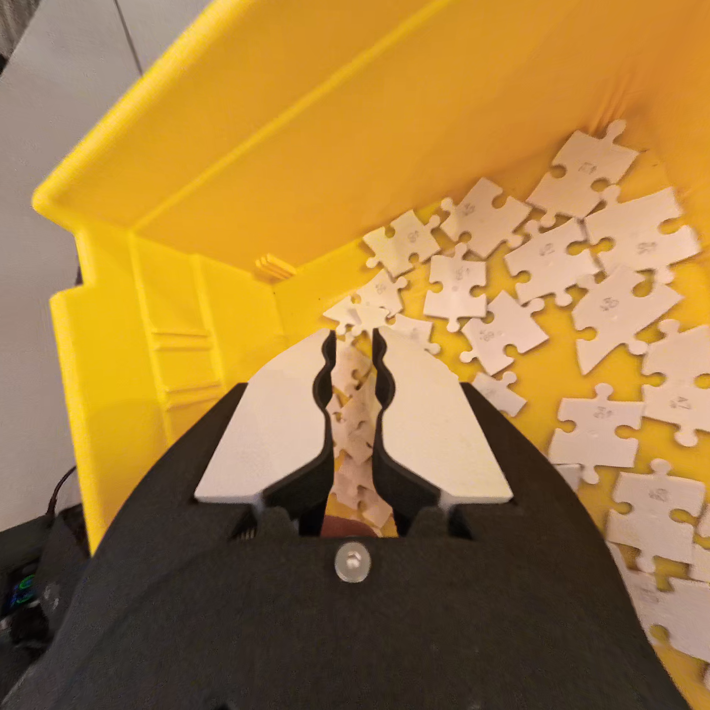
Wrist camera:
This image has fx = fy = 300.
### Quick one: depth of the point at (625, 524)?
I'd estimate 4.5 inches.

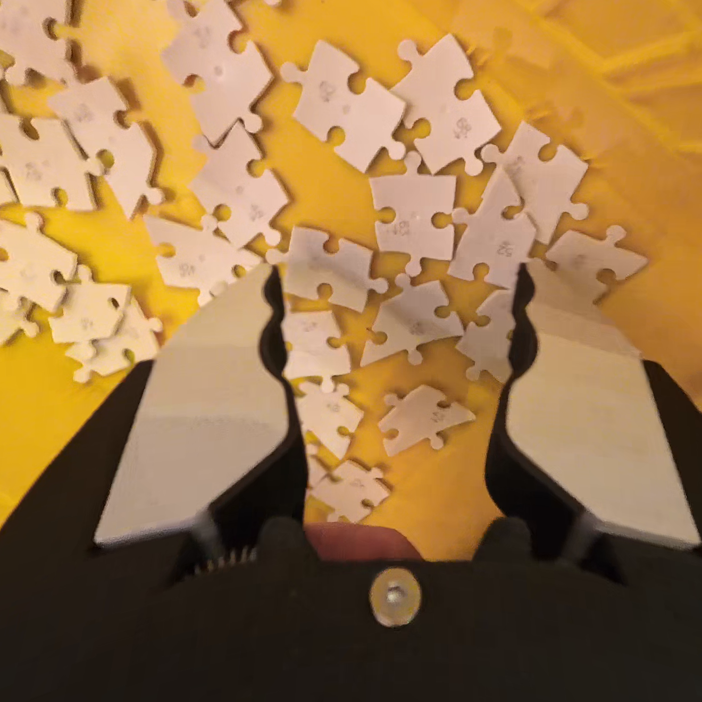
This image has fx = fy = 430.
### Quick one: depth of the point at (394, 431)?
I'd estimate 7.2 inches.

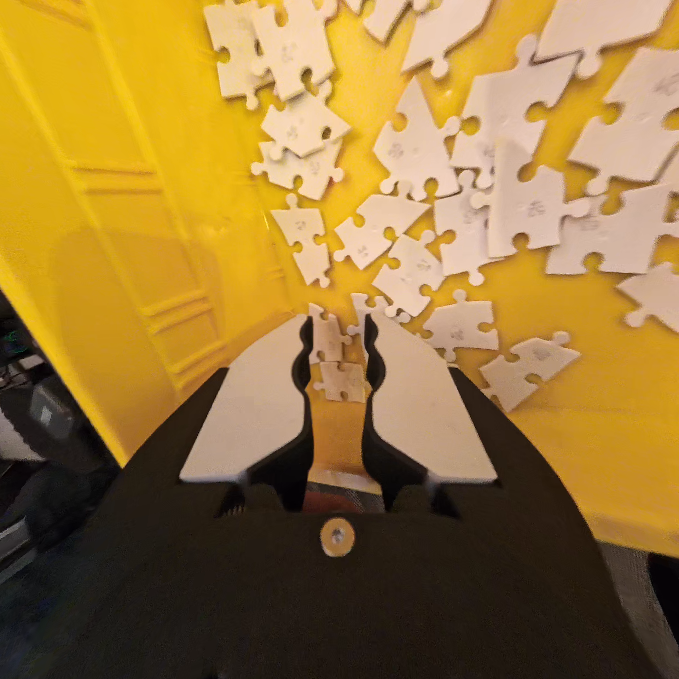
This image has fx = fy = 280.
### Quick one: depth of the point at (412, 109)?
I'd estimate 4.0 inches.

